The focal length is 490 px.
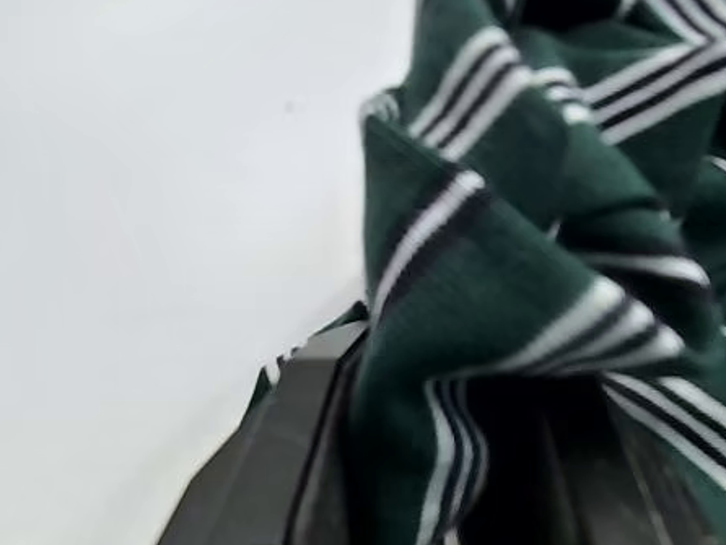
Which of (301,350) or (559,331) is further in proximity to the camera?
(301,350)

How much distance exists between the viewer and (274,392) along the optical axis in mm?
69

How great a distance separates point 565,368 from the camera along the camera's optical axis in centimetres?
5.9

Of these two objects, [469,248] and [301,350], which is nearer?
[469,248]

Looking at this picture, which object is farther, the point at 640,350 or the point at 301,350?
the point at 301,350

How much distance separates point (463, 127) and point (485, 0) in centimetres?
2.2

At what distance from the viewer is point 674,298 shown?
0.06 meters

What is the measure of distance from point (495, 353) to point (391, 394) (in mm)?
14

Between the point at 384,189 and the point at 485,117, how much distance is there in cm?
1.7

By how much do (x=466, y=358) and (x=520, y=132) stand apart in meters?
0.03

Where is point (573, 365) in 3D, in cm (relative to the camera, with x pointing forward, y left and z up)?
(5.8, -2.6, -1.2)

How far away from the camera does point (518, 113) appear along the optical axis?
6.2 centimetres

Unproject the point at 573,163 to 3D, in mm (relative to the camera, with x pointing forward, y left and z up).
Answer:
(62, -27, 14)

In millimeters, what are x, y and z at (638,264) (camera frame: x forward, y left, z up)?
(61, -36, 1)

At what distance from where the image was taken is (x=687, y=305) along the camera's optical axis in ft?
0.20

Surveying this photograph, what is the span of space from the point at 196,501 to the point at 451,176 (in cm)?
4.8

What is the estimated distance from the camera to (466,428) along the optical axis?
65mm

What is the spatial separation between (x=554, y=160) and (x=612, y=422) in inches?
1.36

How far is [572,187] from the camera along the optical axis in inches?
2.43

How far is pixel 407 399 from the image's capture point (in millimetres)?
62

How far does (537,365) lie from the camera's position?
0.06 metres
